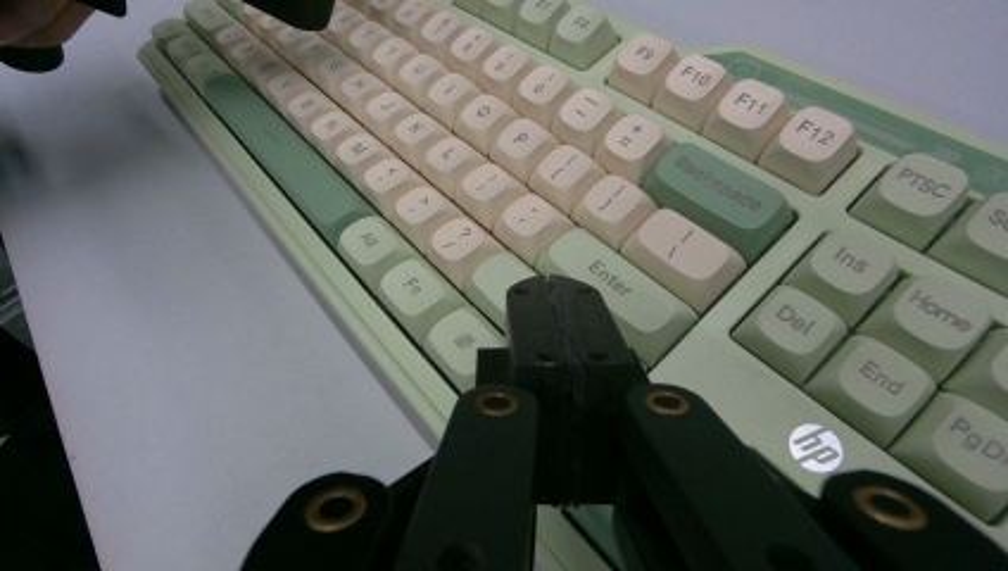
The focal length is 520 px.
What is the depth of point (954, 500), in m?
0.10
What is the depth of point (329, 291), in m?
0.16
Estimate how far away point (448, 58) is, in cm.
19.1
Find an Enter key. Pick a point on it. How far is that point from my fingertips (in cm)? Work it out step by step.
Where the fingertips would meet: at (543, 315), depth ~ 11.2 cm
Enter key: at (616, 286), depth ~ 12.9 cm
Forward = object depth - fingertip depth = 12.9 - 11.2 = 1.7 cm
Right of the fingertips ~ 2.0 cm
Down from the fingertips ~ -0.6 cm
Total distance = sqrt(forward**2 + right**2 + down**2) = sqrt(1.7**2 + 2.0**2 + (-0.6)**2) = 2.7 cm
